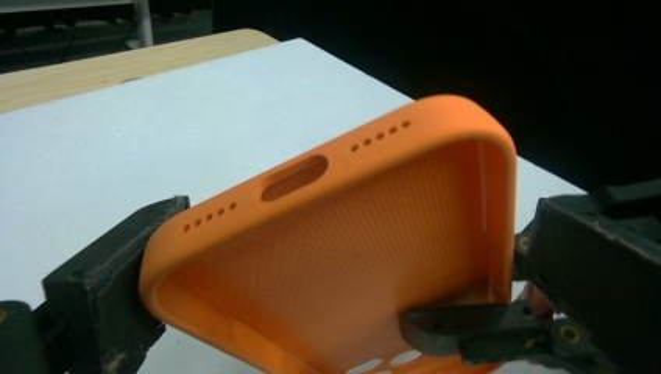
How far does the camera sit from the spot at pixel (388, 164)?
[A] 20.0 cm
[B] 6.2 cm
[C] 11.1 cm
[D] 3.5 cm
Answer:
[B] 6.2 cm
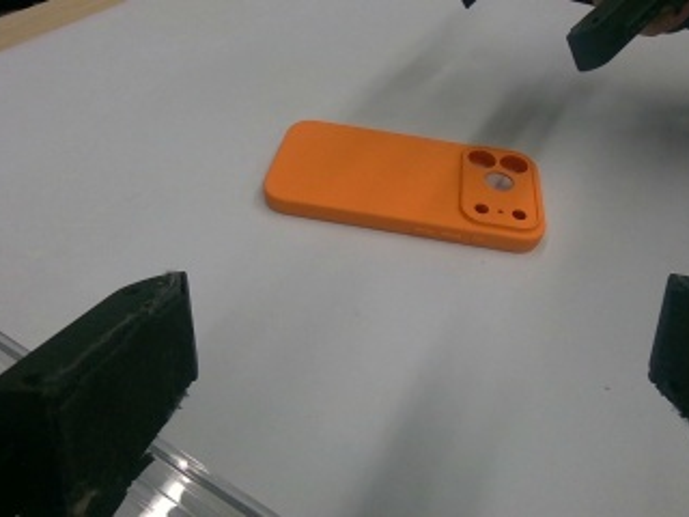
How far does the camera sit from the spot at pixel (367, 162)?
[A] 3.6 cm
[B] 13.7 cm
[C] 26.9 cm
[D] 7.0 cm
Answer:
[C] 26.9 cm
